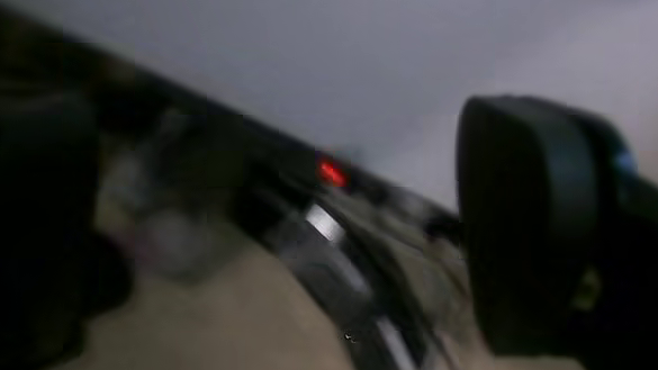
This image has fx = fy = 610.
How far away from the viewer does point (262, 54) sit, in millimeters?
about 198 mm
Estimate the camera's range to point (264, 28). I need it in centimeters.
about 19.7 cm
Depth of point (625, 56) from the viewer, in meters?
about 0.176 m
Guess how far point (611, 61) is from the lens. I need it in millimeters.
about 177 mm
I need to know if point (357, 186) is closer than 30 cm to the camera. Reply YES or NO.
YES
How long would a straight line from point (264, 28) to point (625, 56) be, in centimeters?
about 10.8 cm
